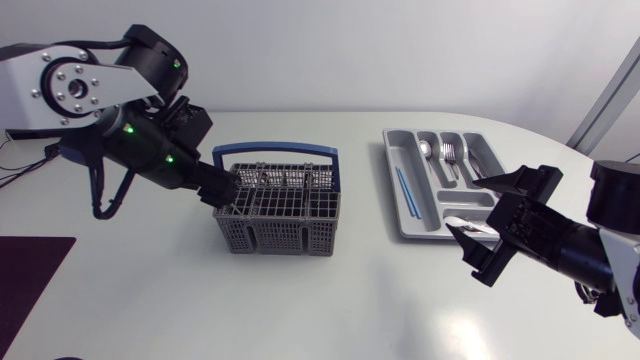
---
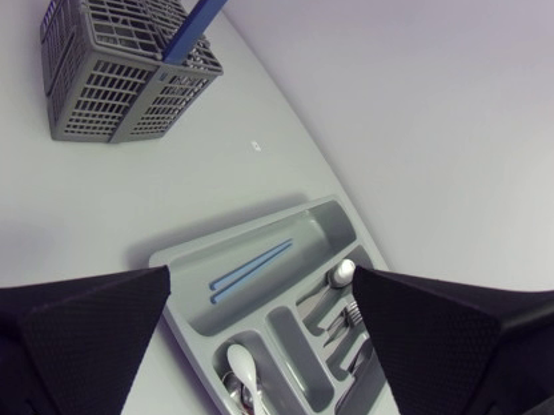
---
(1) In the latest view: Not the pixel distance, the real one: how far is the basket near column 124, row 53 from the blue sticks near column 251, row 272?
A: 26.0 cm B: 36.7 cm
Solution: A
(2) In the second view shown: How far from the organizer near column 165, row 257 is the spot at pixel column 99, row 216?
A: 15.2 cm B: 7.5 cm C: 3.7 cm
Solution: B
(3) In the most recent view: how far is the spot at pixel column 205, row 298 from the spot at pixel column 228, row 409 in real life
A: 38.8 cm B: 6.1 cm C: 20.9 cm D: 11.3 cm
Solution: D
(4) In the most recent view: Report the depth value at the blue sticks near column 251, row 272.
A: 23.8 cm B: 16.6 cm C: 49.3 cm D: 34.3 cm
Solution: D
